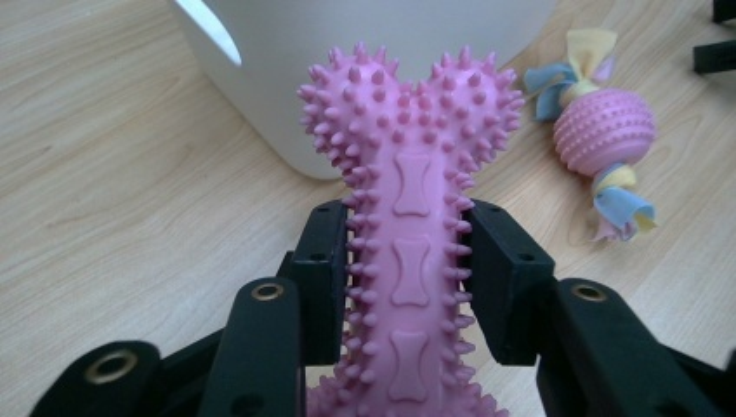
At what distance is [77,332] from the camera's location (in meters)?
0.21

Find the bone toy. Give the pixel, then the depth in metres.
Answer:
(408, 242), 0.076 metres

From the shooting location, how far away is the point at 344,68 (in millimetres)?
86

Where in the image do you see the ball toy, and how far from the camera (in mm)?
(599, 131), 229 mm

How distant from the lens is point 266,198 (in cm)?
25.0

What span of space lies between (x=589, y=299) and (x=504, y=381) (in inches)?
6.84

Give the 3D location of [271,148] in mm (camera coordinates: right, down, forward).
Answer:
(-68, -43, 267)

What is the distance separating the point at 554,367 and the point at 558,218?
0.705 feet

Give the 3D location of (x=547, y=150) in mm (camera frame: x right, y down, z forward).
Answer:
(134, -44, 280)

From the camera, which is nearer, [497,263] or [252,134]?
[497,263]

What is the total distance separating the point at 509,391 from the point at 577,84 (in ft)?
0.68

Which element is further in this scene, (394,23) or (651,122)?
(651,122)

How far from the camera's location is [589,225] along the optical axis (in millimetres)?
255

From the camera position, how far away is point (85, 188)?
0.804ft

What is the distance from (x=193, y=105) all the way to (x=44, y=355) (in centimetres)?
18.0

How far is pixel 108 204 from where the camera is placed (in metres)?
0.24

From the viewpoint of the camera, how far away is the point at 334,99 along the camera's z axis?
0.278 feet

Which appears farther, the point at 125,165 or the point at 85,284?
the point at 125,165

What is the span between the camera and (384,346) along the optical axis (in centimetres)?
7.1
